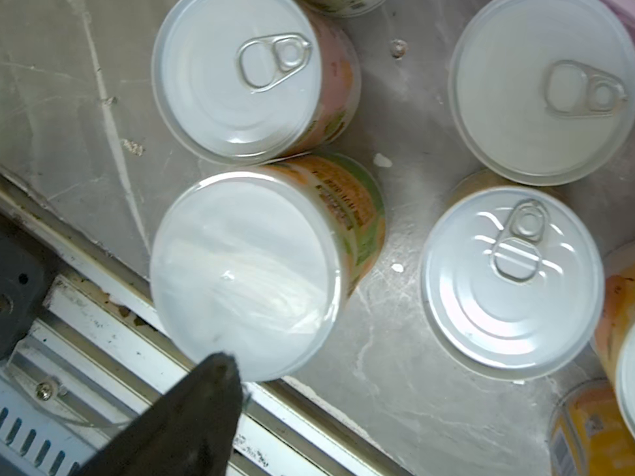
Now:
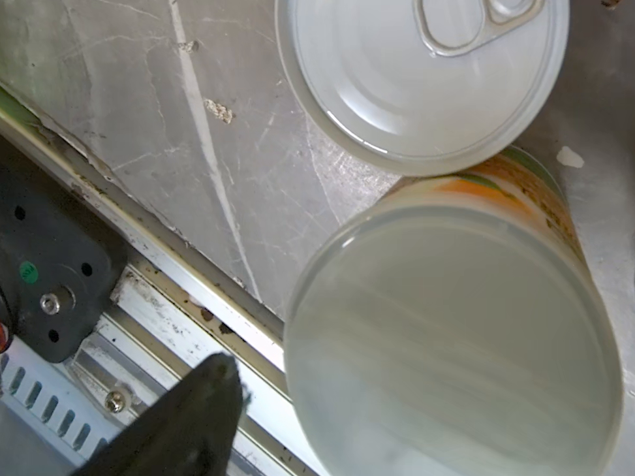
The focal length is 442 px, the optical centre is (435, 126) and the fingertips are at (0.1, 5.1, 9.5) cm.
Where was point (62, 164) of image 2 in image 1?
[6, 198]
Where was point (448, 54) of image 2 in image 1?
[259, 91]
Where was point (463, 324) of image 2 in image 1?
[251, 240]
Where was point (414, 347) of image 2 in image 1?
[224, 256]
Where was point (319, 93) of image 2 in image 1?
[184, 124]
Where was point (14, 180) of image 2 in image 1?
out of view
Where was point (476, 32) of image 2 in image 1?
[273, 77]
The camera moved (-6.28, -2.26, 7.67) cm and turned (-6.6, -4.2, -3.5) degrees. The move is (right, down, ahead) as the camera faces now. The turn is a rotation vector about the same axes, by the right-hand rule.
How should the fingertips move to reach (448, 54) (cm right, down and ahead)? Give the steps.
In image 1: (259, 91)
Lens distortion: small
Corrected for the turn = (259, 91) rotated by (6.6, 4.2, 3.5) degrees = (297, 31)
Disparity in x = 297 − 448 = -151 px
Pixels from centre = 297 − 435 = -138 px
Depth = (focal length × move right − pixels from centre × move ahead) ÷ disparity = (442 × (-6.28) − (-138) × 7.67) ÷ (-151) = (-2775.76 − (-1058.46)) ÷ (-151) = -1717.3 ÷ (-151) = 11.4 cm
Right of the camera ≈ 0.3 cm
Down from the camera ≈ -1.7 cm
Offset = (right, down, depth) − fingertips = (0.3, -1.7, 11.4) − (0.1, 5.1, 9.5) = (0.2, -6.8, 1.9) cm
If I closed now, would that point be between the fingertips? no
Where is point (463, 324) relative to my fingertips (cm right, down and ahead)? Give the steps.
In image 1: (251, 240)
Lens distortion: small
Corrected for the turn = (251, 240) rotated by (6.6, 4.2, 3.5) degrees = (287, 175)
Disparity in x = 287 − 463 = -176 px
Pixels from centre = 287 − 435 = -148 px
Depth = (focal length × move right − pixels from centre × move ahead) ÷ disparity = (442 × (-6.28) − (-148) × 7.67) ÷ (-176) = (-2775.76 − (-1135.16)) ÷ (-176) = -1640.6 ÷ (-176) = 9.3 cm
Right of the camera ≈ 0.6 cm
Down from the camera ≈ 3.9 cm
Offset = (right, down, depth) − fingertips = (0.6, 3.9, 9.3) − (0.1, 5.1, 9.5) = (0.5, -1.2, -0.2) cm
If I closed now, would that point be between the fingertips? maybe
